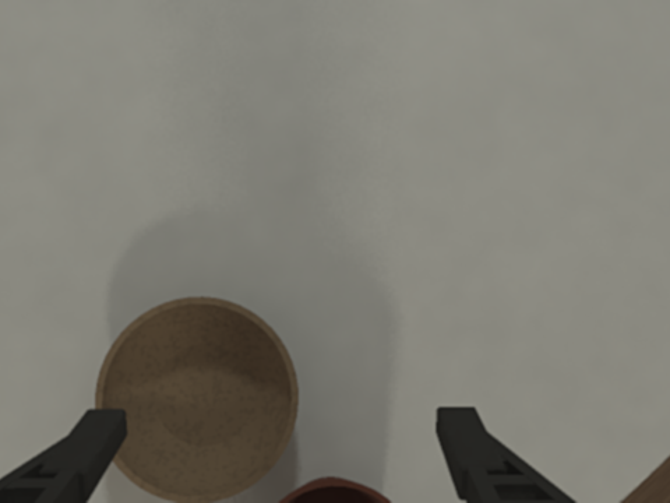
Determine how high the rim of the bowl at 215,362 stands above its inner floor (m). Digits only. 0.031
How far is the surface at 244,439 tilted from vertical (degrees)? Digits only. 58
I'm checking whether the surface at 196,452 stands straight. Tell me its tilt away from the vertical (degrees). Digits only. 61
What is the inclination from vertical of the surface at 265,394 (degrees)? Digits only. 56
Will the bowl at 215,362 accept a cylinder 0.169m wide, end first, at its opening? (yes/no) no
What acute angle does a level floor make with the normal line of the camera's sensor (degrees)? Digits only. 82
